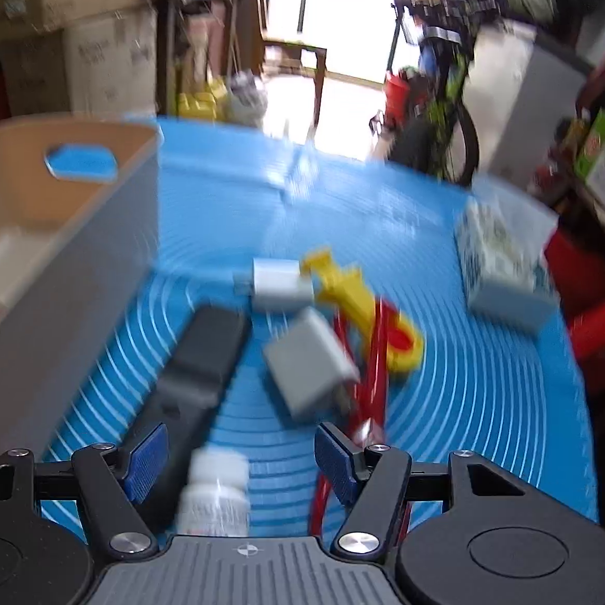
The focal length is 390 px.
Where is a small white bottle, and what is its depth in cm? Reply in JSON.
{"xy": [218, 489], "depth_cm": 18.7}
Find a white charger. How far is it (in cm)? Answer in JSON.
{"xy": [280, 284], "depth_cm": 29.3}
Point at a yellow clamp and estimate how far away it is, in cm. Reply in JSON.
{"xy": [345, 289], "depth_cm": 27.9}
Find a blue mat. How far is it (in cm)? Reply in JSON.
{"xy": [483, 393], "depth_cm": 27.2}
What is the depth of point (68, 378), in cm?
22.0
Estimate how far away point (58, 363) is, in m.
0.200
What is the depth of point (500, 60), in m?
0.952
